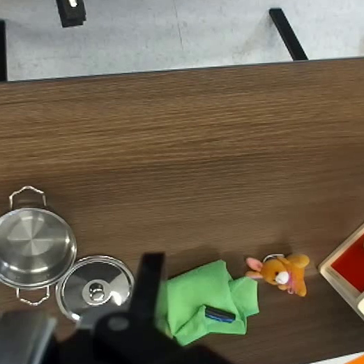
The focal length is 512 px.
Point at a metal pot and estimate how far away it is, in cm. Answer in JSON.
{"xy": [30, 247], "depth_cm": 60.8}
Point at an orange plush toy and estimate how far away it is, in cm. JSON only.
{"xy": [282, 272], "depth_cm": 67.7}
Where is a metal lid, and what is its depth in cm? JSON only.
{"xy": [95, 287], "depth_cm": 64.5}
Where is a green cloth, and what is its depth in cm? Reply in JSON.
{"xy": [207, 300], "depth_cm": 66.1}
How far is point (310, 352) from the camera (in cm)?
78.1
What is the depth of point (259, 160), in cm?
65.1
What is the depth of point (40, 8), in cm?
116.8
